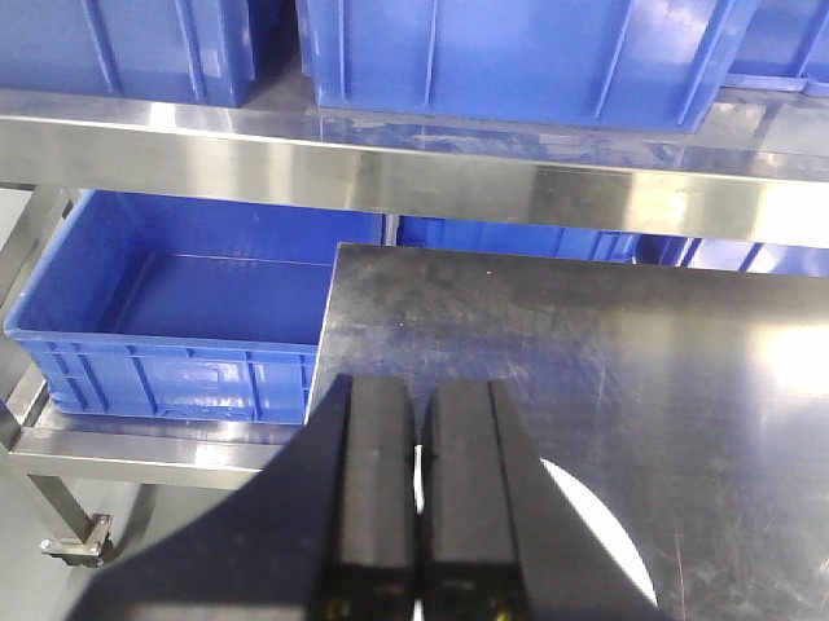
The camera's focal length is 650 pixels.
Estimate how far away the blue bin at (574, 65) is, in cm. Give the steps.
Physical size ≈ 30.5 cm
Edges: (310, 65), (729, 65)
Apparent size = 729 - 310 = 419 px
Depth = focal length * physical size / apparent size = 650 * 30.5 / 419 = 47.3 cm
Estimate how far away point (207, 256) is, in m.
1.082
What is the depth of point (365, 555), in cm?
7.9
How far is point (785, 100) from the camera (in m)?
0.570
